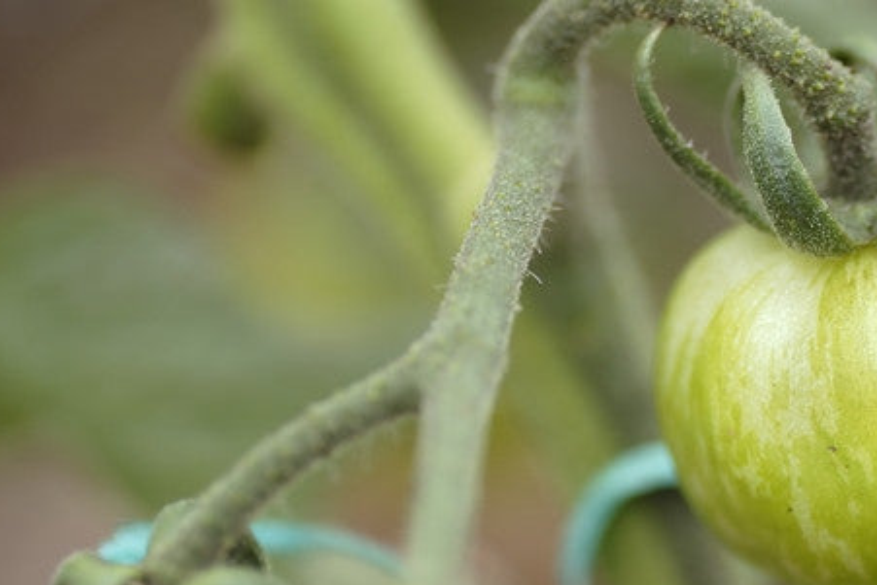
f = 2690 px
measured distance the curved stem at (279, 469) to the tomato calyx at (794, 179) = 50 millimeters
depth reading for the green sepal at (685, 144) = 225 millimeters
